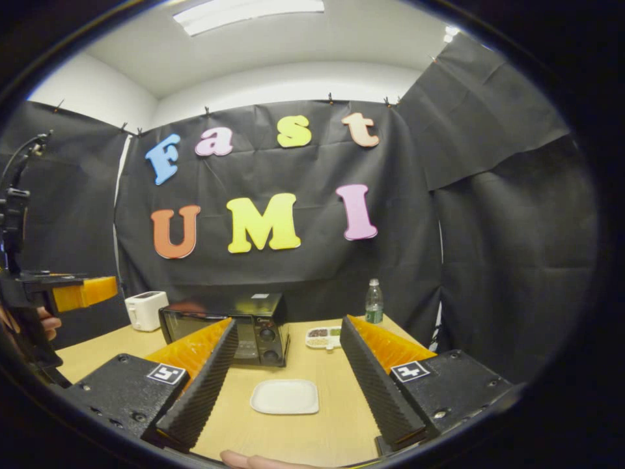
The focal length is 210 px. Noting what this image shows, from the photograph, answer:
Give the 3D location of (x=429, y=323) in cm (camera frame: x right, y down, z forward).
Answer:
(64.4, 52.4, 88.4)

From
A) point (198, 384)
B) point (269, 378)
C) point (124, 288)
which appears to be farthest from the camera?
point (124, 288)

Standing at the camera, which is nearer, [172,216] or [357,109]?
[172,216]

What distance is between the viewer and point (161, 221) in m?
0.93

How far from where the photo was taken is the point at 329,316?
92.2 cm

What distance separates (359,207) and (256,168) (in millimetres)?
567

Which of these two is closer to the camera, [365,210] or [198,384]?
[198,384]

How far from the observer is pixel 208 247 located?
95.0cm

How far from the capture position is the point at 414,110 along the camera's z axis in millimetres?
897

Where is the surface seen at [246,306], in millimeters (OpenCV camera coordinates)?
(-180, 229, 525)

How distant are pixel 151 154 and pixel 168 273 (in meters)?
0.89

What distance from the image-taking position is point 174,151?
3.164 feet

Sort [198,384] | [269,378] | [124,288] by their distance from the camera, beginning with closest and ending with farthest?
1. [198,384]
2. [269,378]
3. [124,288]

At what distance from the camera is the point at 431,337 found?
2.869 ft

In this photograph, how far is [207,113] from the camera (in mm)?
1014

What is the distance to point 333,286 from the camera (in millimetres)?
940

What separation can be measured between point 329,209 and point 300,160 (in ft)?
1.08

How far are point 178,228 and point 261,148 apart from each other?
0.67 metres

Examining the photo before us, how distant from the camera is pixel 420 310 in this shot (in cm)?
89.9

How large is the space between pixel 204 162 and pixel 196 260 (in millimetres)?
620

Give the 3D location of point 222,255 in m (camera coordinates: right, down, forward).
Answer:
(-0.444, 0.115, 0.953)

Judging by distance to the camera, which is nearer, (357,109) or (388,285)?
(388,285)

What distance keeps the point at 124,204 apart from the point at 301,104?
4.353 ft
